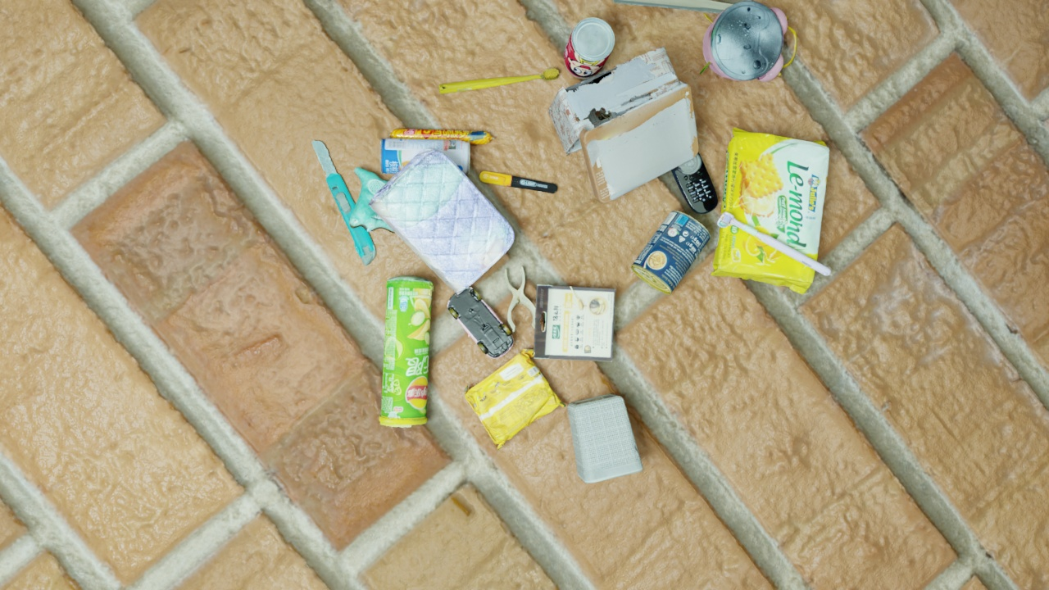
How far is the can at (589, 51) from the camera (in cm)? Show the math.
Edge pixels: (602, 19), (574, 75)
Physical size parallel to the image plane ≈ 9.6 cm
Size in pixels = √((602 − 574)² + (75 − 19)²) = 63 px
Focal length ≈ 750 px
Depth = focal length × physical size / size in pixels = 750 × 9.6 / 63 = 114.3 cm
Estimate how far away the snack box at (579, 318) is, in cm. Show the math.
Edge pixels: (534, 322), (613, 322)
Physical size parallel to the image plane ≈ 12.2 cm
Size in pixels = 613 − 534 = 79 px
Depth = focal length × physical size / size in pixels = 750 × 12.2 / 79 = 115.8 cm
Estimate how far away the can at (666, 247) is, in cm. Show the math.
Edge pixels: (695, 219), (648, 284)
Physical size parallel to the image plane ≈ 12.4 cm
Size in pixels = √((695 − 648)² + (284 − 219)²) = 80 px
Depth = focal length × physical size / size in pixels = 750 × 12.4 / 80 = 116.2 cm
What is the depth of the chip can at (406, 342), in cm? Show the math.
Edge pixels: (410, 276), (402, 427)
Physical size parallel to the image plane ≈ 22.7 cm
Size in pixels = √((410 − 402)² + (427 − 276)²) = 151 px
Depth = focal length × physical size / size in pixels = 750 × 22.7 / 151 = 112.7 cm
